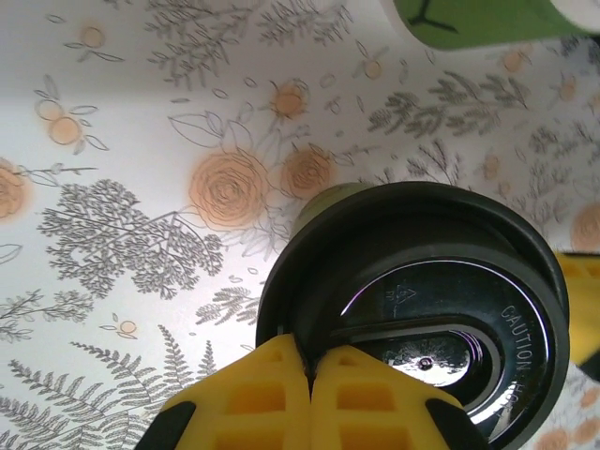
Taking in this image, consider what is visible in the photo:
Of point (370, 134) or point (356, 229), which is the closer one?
point (356, 229)

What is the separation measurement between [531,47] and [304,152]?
0.151 m

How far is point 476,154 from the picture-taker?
0.223 metres

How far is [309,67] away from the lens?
18.4 centimetres

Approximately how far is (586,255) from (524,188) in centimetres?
7.6

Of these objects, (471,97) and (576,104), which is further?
(576,104)

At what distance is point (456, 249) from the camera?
0.080m

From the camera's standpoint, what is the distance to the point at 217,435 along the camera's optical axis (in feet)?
0.189

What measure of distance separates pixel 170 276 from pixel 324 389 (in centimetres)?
14.6

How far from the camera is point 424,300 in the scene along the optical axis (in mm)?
87

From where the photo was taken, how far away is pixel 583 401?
0.316m

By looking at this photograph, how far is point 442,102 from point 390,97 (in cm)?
3.4

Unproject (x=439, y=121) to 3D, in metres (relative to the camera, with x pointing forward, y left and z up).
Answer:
(0.210, -0.079, 0.060)

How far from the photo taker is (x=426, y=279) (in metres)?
0.085

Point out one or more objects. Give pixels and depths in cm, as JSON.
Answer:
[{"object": "black lid", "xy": [422, 309], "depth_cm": 8.8}]

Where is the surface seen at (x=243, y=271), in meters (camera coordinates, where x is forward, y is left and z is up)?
(0.203, 0.033, -0.025)

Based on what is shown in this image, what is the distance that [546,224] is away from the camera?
0.829 ft

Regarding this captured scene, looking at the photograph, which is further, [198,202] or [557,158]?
[557,158]
